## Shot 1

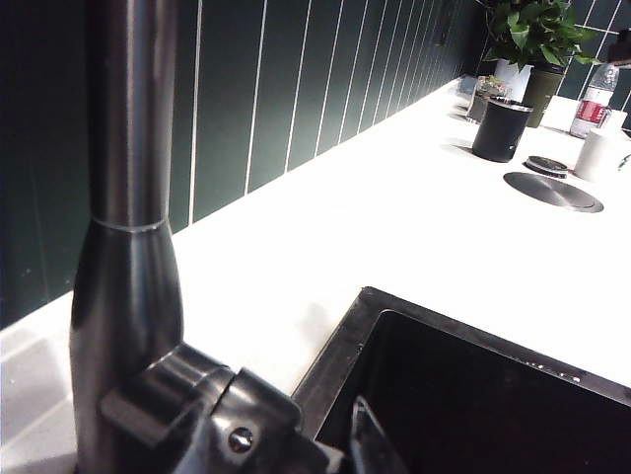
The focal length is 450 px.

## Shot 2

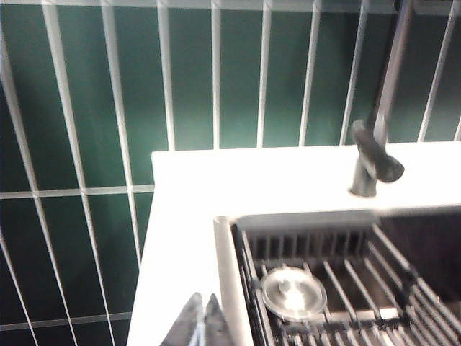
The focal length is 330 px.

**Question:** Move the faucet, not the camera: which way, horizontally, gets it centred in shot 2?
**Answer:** left

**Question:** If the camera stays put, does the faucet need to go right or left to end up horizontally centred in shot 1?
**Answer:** right

